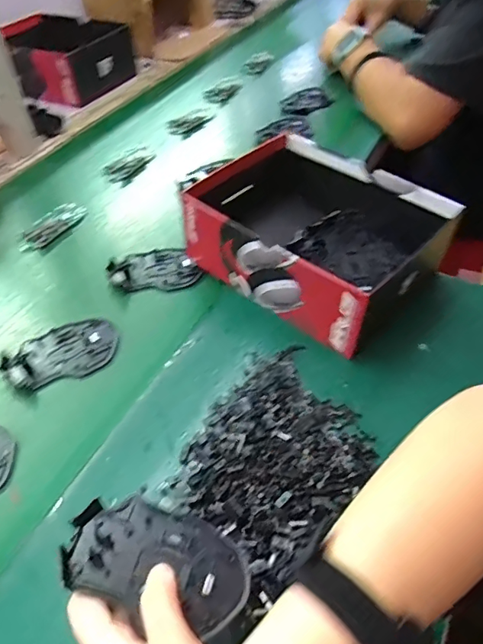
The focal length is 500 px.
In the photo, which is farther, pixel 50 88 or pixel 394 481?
pixel 50 88

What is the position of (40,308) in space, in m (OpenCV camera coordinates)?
(-0.221, -0.014, 0.548)

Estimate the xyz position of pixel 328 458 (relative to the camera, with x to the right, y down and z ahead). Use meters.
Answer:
(0.073, 0.114, 0.412)

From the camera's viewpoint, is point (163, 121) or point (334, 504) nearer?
point (334, 504)

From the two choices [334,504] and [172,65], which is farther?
[172,65]

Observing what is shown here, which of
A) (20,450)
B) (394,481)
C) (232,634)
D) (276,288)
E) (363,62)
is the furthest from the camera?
(363,62)

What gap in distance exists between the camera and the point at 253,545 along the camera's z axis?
0.364 metres

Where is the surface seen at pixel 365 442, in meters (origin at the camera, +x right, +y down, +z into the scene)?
(0.108, 0.106, 0.430)

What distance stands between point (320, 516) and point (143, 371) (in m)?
0.214

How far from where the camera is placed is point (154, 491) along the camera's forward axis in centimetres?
40.3

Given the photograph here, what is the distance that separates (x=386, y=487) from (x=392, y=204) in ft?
1.260

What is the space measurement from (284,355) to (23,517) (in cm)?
27.5

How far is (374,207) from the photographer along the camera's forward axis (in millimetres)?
599

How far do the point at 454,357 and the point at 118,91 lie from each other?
0.860 metres

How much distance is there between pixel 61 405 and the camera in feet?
1.524

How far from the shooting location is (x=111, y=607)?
292mm

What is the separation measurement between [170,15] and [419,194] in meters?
0.909

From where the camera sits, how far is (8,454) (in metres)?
0.429

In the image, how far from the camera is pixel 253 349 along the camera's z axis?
51.0cm

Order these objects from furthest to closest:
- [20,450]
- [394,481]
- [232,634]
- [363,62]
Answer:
[363,62] > [20,450] > [232,634] > [394,481]

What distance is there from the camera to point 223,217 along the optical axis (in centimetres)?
50.6

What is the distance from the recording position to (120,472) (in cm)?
41.2

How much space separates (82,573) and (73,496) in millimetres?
109
